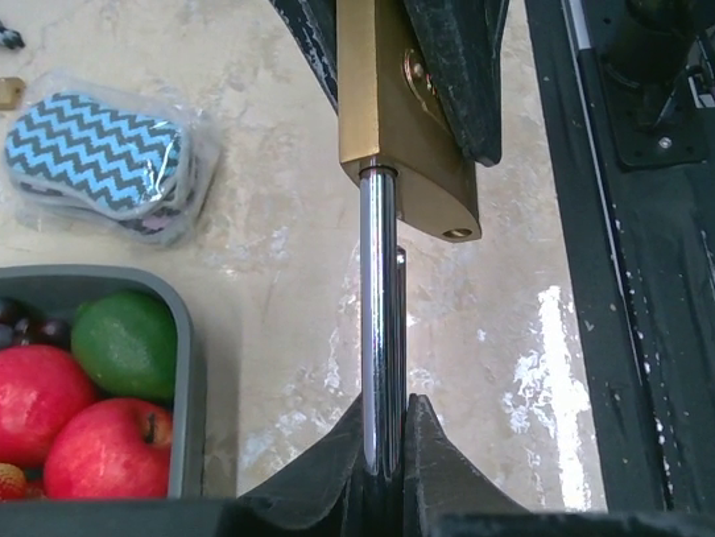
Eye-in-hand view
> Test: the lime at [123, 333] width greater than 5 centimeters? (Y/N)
Y
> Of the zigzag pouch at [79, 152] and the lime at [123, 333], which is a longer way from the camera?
the zigzag pouch
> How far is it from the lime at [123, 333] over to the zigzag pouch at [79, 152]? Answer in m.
~0.161 meters
